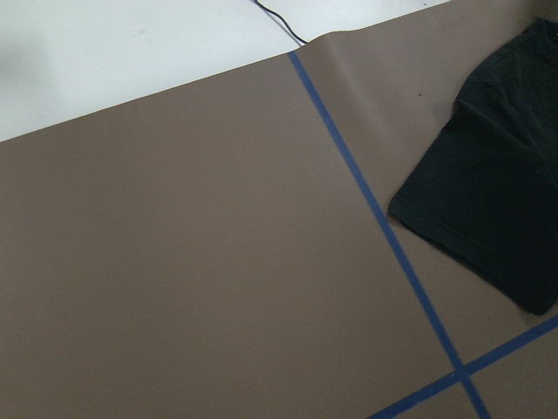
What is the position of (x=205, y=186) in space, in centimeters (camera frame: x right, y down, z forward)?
(-7.9, -2.7, 43.0)

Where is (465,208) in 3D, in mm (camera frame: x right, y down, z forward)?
(201, -4, 440)

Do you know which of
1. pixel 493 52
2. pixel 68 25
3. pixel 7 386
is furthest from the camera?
pixel 68 25

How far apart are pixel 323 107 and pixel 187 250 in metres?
0.226

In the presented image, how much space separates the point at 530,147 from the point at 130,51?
559 mm

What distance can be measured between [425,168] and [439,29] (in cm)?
20.8

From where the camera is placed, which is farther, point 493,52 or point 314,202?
point 493,52

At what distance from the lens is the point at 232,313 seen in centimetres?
38.6

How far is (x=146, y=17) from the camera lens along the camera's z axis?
0.634 meters

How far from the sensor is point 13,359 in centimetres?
35.9

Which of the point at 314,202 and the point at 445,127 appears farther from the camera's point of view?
the point at 445,127

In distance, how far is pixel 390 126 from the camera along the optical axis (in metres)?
0.472

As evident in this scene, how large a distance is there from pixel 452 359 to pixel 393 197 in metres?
0.169

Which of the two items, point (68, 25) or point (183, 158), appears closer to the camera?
point (183, 158)

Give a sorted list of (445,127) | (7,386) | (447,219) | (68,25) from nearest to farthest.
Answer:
(7,386) < (447,219) < (445,127) < (68,25)

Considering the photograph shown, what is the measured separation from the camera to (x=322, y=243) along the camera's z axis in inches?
16.39

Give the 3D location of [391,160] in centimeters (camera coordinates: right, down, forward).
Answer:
(12.5, -5.8, 45.6)

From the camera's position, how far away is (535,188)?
0.452 metres

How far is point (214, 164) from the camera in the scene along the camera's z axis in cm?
44.0

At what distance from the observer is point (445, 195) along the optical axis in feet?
1.455

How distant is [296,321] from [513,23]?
49.1 centimetres

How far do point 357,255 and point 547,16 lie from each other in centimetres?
44.5

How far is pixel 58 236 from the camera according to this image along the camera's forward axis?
1.313 feet
